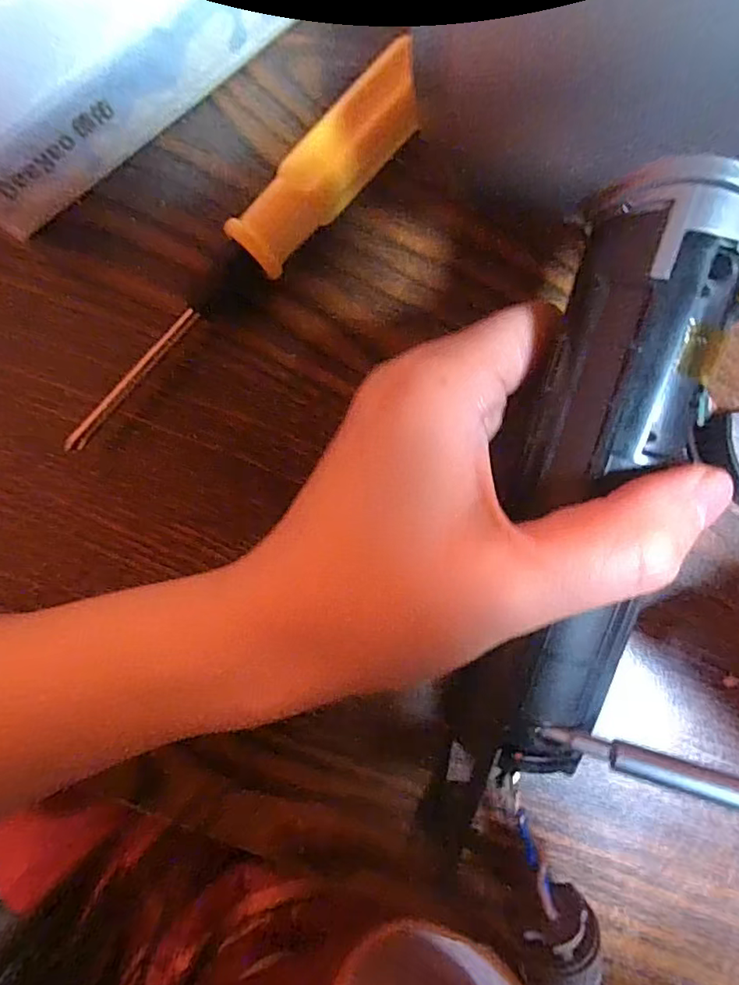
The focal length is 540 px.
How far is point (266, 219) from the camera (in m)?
0.156
